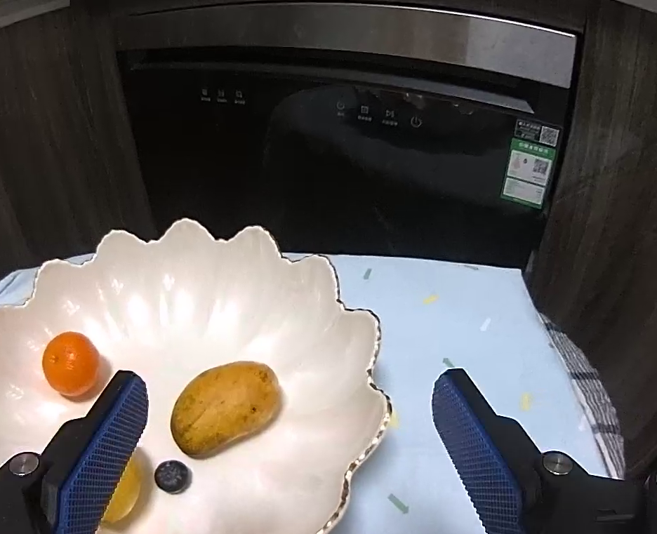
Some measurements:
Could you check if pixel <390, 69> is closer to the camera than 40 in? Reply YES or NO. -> YES
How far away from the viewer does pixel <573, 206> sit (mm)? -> 377 mm
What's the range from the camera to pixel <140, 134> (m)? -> 0.602 m
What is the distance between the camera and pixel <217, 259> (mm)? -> 331 mm
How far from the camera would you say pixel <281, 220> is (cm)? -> 57.8 cm
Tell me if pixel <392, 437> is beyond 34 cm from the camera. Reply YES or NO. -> NO
